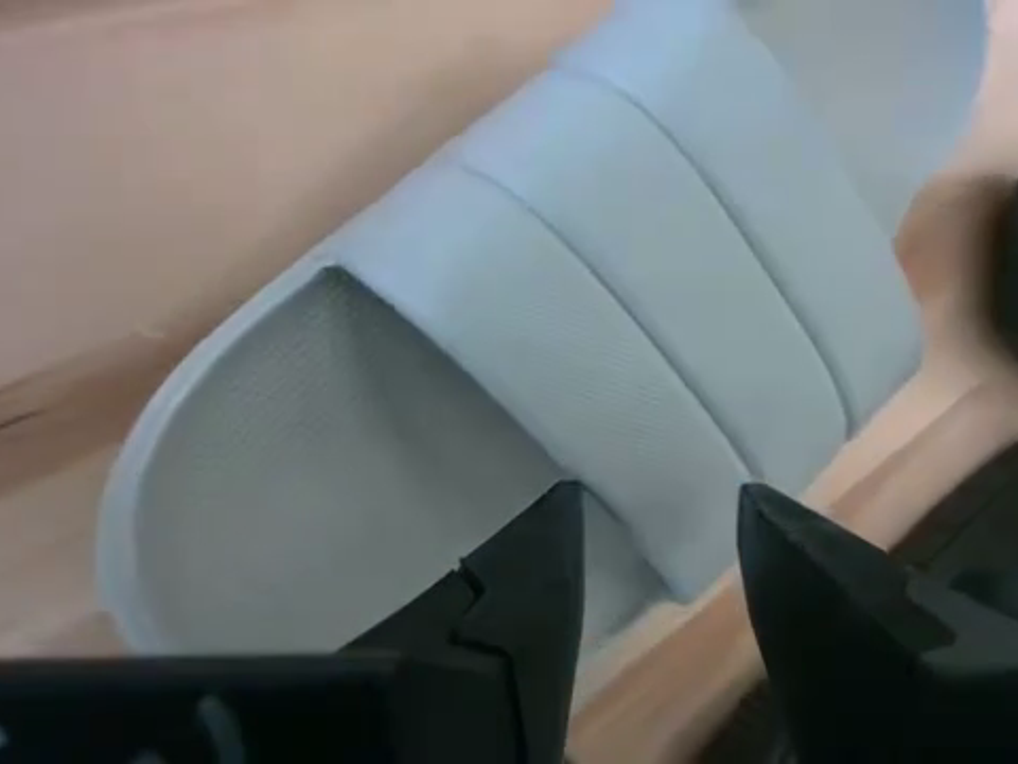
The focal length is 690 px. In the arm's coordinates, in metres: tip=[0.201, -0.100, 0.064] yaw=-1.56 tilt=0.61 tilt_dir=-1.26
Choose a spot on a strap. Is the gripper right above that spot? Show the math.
Strap: at (650, 499)
Going straight down, the gripper lands at: (612, 483)
Offset right in the image ~ 0.008 m
Offset up in the image ~ -0.005 m
Image right, in the arm's axes = (cos(yaw), sin(yaw)) = (cos(-1.56), sin(-1.56)) = (0.011, -1.000)
Image up, in the arm's axes = (-sin(yaw), cos(yaw)) = (1.000, 0.011)
Move = offset right * image right + offset up * image up = 0.008 * (0.011, -1.000) + (-0.005) * (1.000, 0.011) = (-0.005, -0.008) m
Goal = tip + move = (0.201, -0.100) + (-0.005, -0.008) = (0.196, -0.108) m
Length of the move = sqrt((-0.005)**2 + (-0.008)**2) = 0.009 m
Lined up (within 0.02 m)? 0.009 < 0.02, so yes
